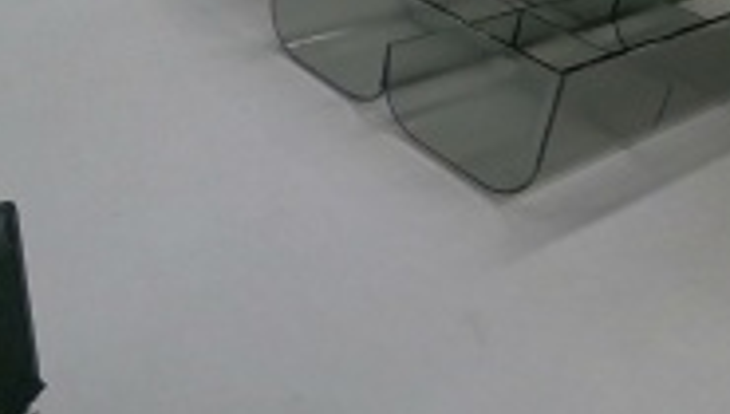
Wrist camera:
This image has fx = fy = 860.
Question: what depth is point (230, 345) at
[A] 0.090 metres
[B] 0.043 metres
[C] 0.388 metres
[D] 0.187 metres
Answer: D

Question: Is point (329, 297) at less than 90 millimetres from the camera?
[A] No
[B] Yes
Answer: A

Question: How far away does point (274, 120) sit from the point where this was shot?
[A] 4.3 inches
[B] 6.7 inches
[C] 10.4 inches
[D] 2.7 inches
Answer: C

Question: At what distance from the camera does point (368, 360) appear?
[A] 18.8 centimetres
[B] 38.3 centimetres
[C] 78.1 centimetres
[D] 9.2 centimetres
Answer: A

